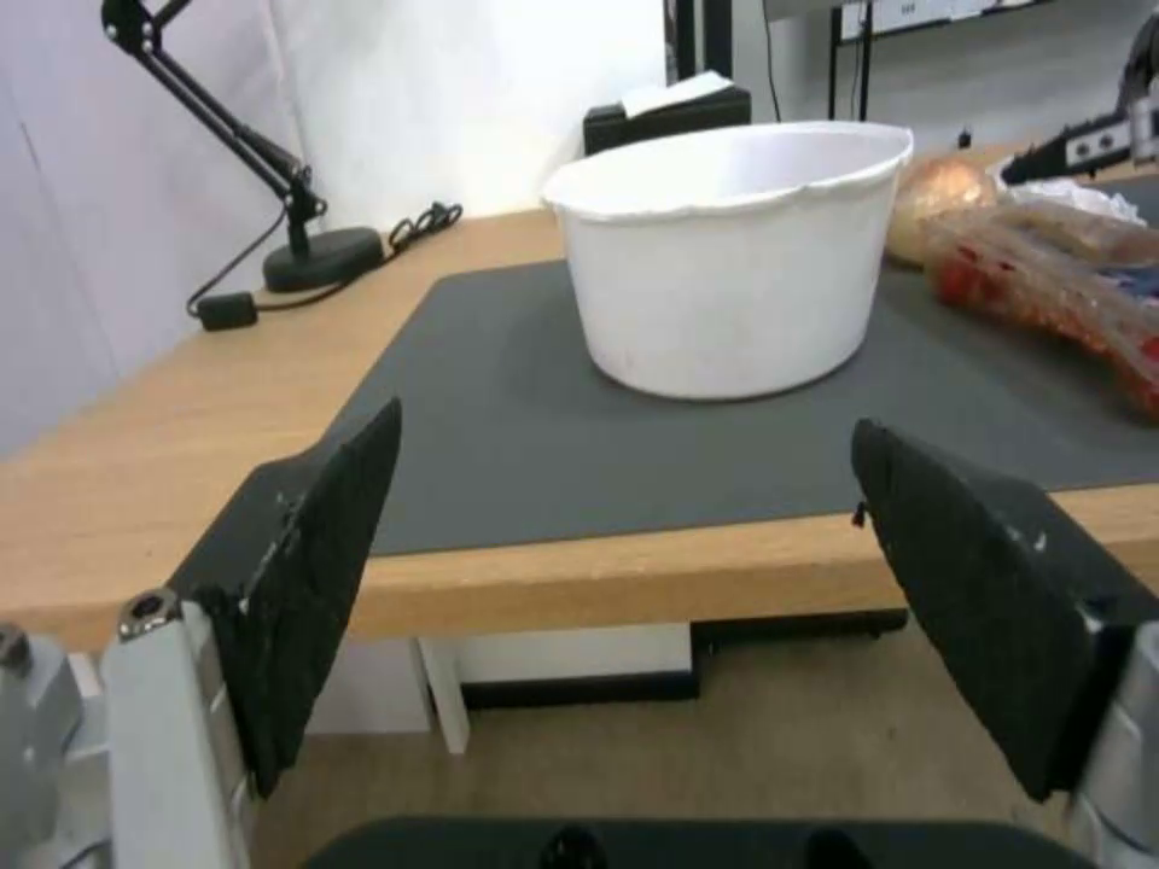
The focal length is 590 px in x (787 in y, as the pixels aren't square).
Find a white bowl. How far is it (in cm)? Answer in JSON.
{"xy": [726, 245], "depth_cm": 31.5}
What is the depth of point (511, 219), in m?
0.863
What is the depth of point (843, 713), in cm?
114.6
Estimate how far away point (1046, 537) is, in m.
0.083
